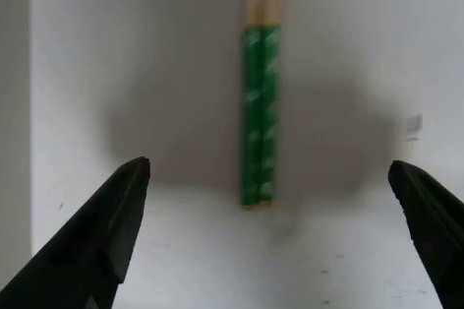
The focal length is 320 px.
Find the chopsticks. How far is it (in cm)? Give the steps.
Pixel: (260, 108)
Endpoints: (242, 102), (276, 104)
Apparent span = √((276 − 242)² + (104 − 102)²) = 34 px
True span ≈ 1.5 cm
Depth = focal length × true span ÷ apparent span = 320 × 1.5 ÷ 34 = 14.1 cm
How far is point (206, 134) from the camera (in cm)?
14.4
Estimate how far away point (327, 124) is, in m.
0.144
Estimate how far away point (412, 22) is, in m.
0.136
